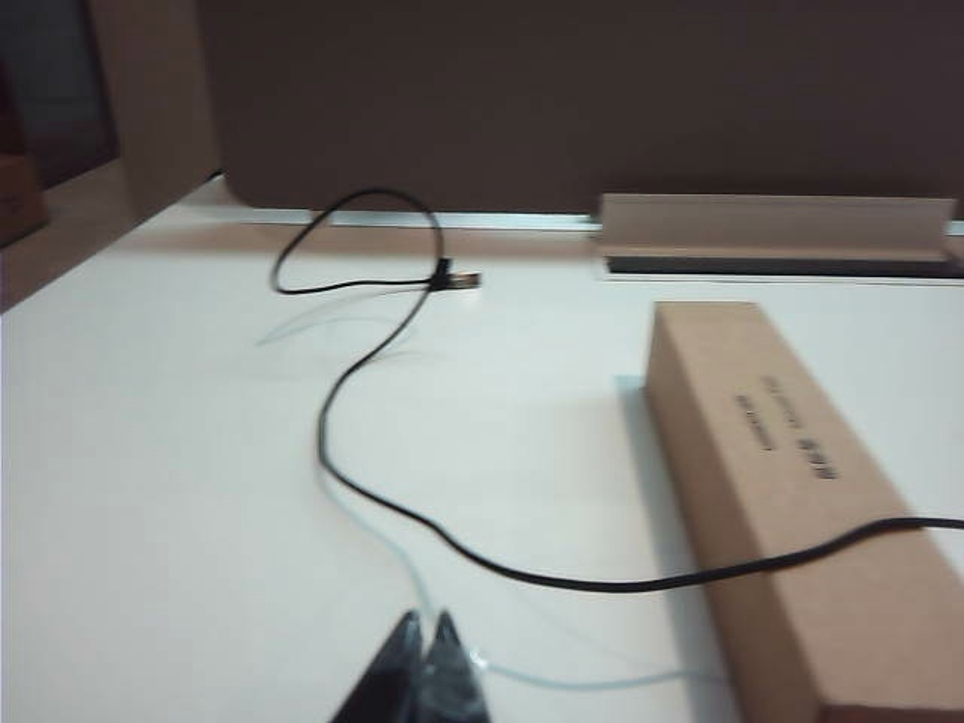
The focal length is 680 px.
what's the forward distance to the long tan cardboard box at x=848, y=636 from the fingertips along the gripper's pointing direction
The long tan cardboard box at x=848, y=636 is 0.081 m ahead.
distance left right from fingers to the long tan cardboard box at x=848, y=636?
Approximately 0.118 m to the right.
